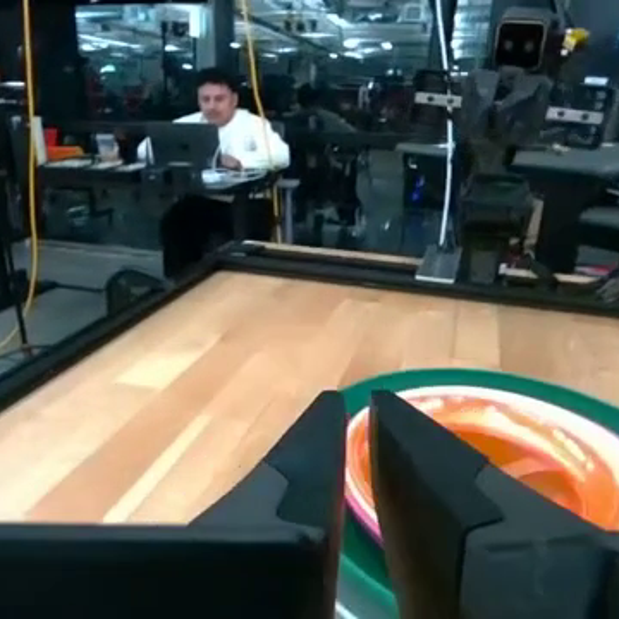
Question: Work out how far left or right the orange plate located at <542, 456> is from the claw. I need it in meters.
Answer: Right: 0.150 meters

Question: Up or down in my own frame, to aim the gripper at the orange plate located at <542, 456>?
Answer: Down

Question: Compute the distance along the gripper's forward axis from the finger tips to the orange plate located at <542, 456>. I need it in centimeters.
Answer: 21.8 centimeters

